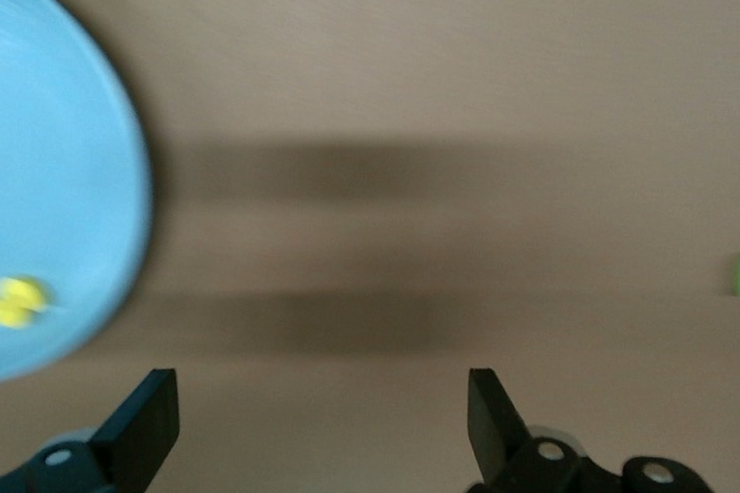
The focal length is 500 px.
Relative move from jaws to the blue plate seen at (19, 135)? left 0.143 meters; up 0.083 meters; forward 0.066 meters
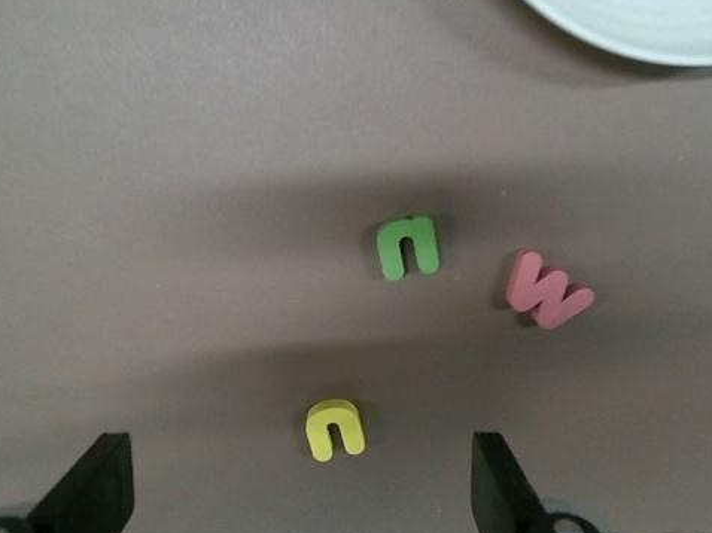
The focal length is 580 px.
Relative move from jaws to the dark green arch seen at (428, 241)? right 0.046 meters; up 0.050 meters; forward 0.072 meters
